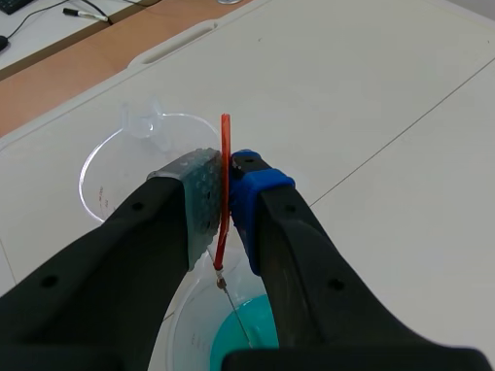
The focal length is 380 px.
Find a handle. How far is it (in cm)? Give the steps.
Position in the image: (196, 31)
Edges: (129, 67), (215, 22)
Apparent size = sqrt((215 - 129)^2 + (67 - 22)^2) = 97 px
Actual size ≈ 12.6 cm
Depth = focal length * actual size / apparent size = 380 * 12.6 / 97 = 49.4 cm
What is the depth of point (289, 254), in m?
0.075
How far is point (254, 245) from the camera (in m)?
0.106
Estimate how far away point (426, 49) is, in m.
0.414
